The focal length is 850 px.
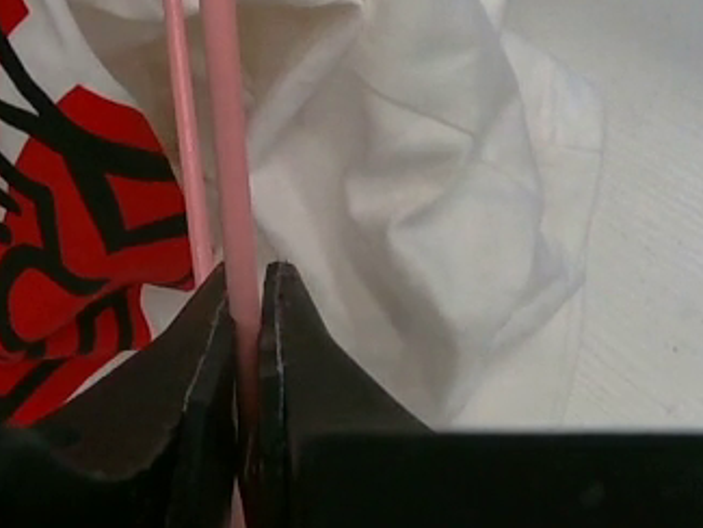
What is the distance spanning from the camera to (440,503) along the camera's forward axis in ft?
0.109

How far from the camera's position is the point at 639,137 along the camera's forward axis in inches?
12.51

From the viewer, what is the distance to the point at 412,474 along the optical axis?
34mm

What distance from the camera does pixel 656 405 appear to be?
0.291 m

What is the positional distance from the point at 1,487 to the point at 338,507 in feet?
0.043

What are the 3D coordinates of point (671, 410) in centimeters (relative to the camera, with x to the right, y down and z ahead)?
(10.5, 4.7, 29.0)

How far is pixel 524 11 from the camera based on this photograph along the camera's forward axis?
339mm

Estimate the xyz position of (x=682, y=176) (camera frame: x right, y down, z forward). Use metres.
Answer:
(0.119, -0.032, 0.311)

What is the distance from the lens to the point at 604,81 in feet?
1.068

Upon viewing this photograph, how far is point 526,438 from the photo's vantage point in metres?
0.035

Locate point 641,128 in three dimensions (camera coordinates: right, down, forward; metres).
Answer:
(0.107, -0.051, 0.318)

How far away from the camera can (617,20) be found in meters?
0.332

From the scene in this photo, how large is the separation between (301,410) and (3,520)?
0.052 m

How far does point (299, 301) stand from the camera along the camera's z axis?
12.2cm
